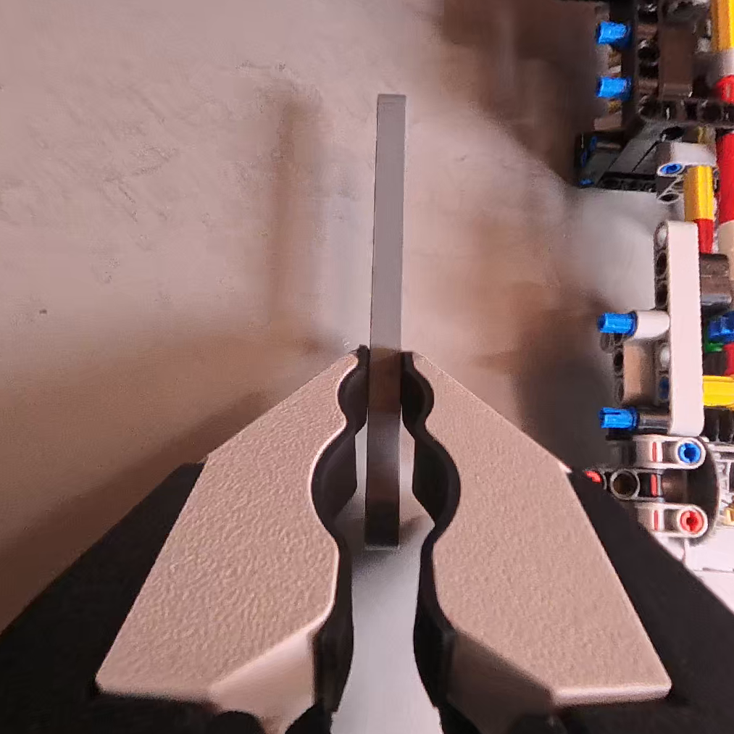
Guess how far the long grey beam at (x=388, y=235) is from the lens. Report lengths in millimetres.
Somewhere near 150mm.

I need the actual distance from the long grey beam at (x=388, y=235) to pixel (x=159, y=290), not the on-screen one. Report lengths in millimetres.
It's about 64mm.

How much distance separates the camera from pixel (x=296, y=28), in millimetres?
It's 195mm away.

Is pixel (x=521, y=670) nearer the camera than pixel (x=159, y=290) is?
Yes

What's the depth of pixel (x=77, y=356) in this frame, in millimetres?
Approximately 154mm.

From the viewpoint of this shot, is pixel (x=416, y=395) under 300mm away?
Yes

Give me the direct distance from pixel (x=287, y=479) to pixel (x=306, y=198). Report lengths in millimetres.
111mm or so.

